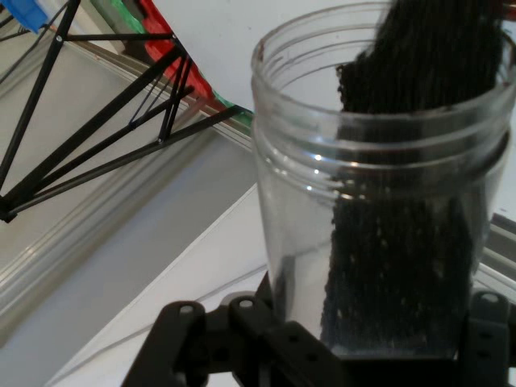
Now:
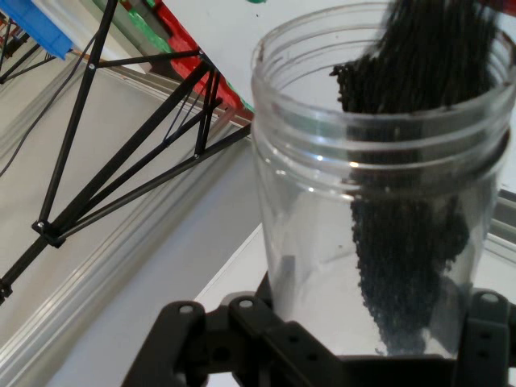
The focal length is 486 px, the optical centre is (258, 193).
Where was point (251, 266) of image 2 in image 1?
[207, 256]
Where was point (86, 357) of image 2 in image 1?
[31, 337]
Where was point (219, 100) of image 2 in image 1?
[191, 88]
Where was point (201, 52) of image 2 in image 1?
[174, 36]
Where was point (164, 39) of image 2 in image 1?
[138, 20]
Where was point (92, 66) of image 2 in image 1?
[59, 38]
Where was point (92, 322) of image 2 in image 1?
[40, 302]
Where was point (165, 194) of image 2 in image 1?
[127, 178]
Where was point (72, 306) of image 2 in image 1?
[21, 284]
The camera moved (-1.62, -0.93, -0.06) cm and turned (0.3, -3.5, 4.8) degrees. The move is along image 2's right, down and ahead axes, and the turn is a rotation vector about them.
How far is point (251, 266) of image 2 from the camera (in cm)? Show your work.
Same point in image 1: (207, 256)
Lens distortion: small
With the camera's turn undone = (207, 256) rotated by (-0.3, 3.5, -4.8) degrees = (242, 261)
Shift in x = 242 - 251 = -9 px, too small to triangulate
Depth ≈ 89.3 cm
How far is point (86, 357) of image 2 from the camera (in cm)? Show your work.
Same point in image 1: (31, 337)
Lens distortion: small
With the camera's turn undone = (31, 337) rotated by (-0.3, 3.5, -4.8) degrees = (78, 353)
Shift in x = 78 - 86 = -8 px, too small to triangulate
Depth ≈ 106.8 cm
